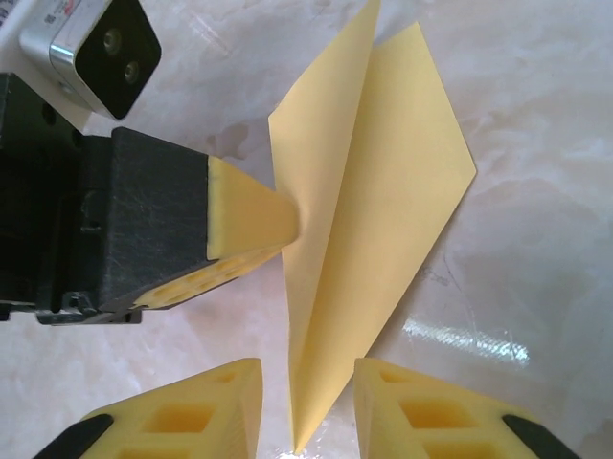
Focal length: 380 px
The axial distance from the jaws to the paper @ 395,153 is 4 in.
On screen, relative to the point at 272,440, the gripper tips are higher.
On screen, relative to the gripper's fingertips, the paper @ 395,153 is higher.
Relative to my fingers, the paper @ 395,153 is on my right.
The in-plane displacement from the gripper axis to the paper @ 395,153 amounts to 2 in to the right and 1 in up.
